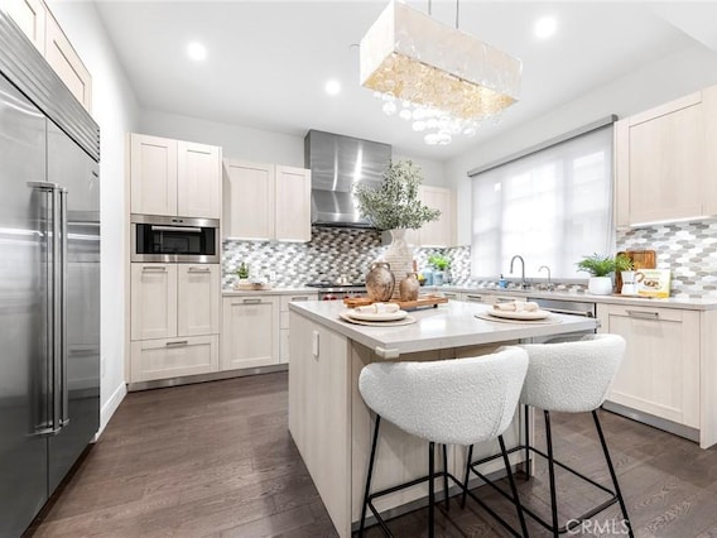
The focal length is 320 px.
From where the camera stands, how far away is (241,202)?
12.0ft

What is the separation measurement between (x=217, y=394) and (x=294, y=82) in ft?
9.81

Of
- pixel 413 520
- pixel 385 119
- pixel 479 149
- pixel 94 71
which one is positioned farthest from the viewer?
pixel 479 149

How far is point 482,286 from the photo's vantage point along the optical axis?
4642mm

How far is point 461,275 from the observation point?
5.10 meters

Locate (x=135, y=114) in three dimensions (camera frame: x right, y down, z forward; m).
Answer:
(-2.35, -1.63, 3.35)

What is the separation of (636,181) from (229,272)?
4075 millimetres

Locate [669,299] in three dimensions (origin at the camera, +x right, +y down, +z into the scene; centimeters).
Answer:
(216, 21, 230)

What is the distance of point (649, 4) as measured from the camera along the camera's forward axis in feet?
6.38

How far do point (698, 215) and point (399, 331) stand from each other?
8.48ft

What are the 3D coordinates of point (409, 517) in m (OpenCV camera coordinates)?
(0.23, 1.11, 1.46)

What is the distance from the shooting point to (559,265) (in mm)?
3619

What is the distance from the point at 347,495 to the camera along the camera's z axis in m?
1.29

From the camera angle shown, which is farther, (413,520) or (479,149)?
(479,149)

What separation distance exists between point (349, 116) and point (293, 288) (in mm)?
2140

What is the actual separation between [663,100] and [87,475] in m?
4.87

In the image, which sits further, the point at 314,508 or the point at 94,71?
the point at 94,71

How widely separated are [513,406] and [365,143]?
13.1 ft

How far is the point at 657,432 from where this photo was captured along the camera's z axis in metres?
2.27

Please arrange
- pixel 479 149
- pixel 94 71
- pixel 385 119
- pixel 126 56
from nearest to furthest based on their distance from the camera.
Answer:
pixel 94 71, pixel 126 56, pixel 385 119, pixel 479 149

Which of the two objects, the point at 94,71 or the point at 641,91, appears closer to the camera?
the point at 94,71

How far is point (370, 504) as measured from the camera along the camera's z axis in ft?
4.18

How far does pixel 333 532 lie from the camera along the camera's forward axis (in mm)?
1355
